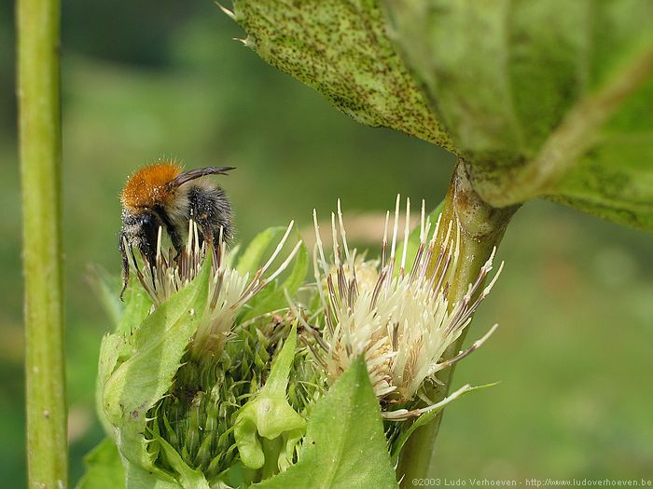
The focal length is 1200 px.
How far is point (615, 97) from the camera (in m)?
0.098
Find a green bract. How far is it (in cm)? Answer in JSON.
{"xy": [271, 419], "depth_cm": 12.7}
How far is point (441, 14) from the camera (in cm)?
9.9
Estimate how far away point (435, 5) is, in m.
0.099
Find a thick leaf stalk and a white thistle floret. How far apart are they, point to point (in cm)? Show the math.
Thick leaf stalk: pixel (465, 274), depth ≈ 13.0 cm
White thistle floret: pixel (394, 305), depth ≈ 13.4 cm
Offset in the image plane ≈ 0.8 cm
Depth offset = 13.4 - 13.0 = 0.4 cm
Distance = sqrt(offset in the image plane^2 + depth offset^2) = sqrt(0.8^2 + 0.4^2) = 0.9 cm
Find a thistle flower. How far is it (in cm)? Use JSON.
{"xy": [192, 358], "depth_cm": 13.8}
